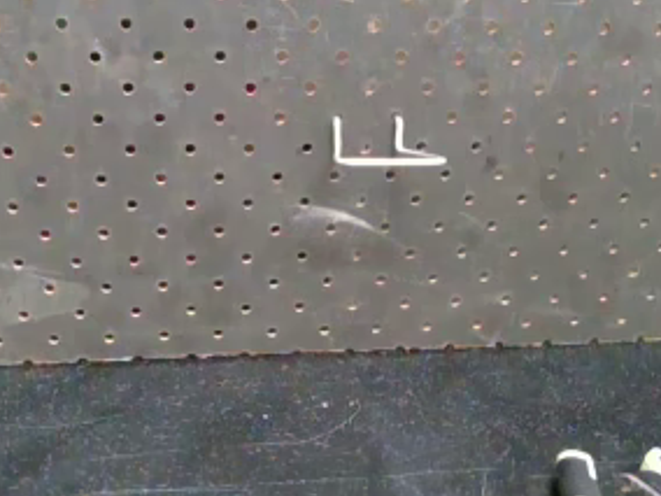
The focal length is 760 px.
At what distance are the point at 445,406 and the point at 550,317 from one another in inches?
3.31

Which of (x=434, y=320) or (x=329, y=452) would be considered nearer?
(x=329, y=452)

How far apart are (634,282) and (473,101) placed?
0.135 metres

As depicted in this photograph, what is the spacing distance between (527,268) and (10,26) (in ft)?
0.875

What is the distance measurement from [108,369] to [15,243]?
0.247ft

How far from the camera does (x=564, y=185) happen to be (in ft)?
1.236

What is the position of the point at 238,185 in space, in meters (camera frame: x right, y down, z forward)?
(-0.043, -0.029, 0.343)

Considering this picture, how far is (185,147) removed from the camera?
1.087ft

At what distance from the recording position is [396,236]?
0.369 meters

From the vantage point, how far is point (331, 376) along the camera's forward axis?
36.8 centimetres

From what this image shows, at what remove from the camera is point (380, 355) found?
0.387 metres

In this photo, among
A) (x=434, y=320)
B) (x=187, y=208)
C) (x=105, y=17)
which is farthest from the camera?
(x=434, y=320)

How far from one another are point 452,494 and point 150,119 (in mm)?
201

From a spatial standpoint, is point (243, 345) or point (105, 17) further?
point (243, 345)

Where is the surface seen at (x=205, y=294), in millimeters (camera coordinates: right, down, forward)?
(-61, 22, 359)

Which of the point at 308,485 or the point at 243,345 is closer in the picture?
the point at 308,485

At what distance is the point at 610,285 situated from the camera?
40.5 cm

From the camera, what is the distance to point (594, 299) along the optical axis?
40.6 centimetres

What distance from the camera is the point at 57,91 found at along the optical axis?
31.0cm

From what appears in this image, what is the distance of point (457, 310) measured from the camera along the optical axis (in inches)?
15.40

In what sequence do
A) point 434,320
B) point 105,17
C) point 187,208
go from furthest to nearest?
point 434,320 → point 187,208 → point 105,17

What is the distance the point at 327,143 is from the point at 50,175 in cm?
12.5

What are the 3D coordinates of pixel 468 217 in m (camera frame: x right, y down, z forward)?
(0.064, -0.014, 0.373)
